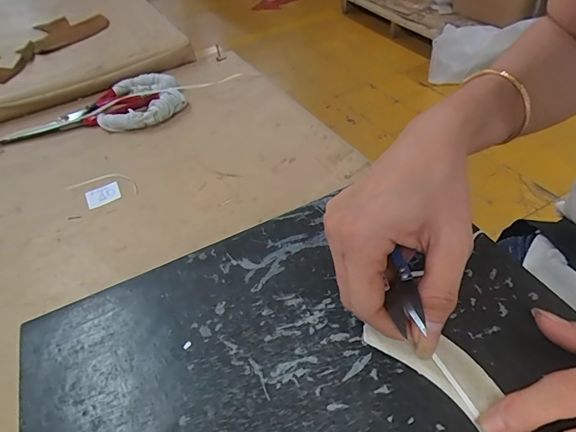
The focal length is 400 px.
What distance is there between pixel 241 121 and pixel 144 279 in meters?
0.23

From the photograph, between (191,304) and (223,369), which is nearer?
(223,369)

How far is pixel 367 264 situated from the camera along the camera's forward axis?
8.00 inches

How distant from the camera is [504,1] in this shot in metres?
1.74

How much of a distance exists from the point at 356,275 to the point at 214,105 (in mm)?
347

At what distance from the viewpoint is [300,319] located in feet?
0.82

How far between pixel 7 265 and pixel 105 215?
85mm

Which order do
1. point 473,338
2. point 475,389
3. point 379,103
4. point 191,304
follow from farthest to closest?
point 379,103, point 191,304, point 473,338, point 475,389

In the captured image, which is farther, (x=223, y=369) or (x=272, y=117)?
(x=272, y=117)

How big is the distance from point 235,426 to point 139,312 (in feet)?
0.33

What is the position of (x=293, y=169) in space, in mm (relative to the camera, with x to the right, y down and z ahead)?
(6, -44, 385)

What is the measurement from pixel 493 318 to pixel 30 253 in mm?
359

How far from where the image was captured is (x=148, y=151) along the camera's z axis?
17.16 inches

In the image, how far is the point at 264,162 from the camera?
39.6 cm

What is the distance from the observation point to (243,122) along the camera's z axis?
448mm

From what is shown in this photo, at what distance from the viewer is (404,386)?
215mm

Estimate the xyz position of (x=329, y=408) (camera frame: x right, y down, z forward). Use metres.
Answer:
(0.022, 0.100, 0.212)

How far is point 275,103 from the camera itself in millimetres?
469

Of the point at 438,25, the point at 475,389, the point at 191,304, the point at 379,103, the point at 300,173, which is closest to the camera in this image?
the point at 475,389

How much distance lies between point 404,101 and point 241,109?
1.46 meters

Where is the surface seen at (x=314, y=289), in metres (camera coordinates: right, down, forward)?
(0.017, 0.048, 0.263)

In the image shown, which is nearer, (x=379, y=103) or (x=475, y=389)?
(x=475, y=389)

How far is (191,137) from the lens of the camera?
44.0cm
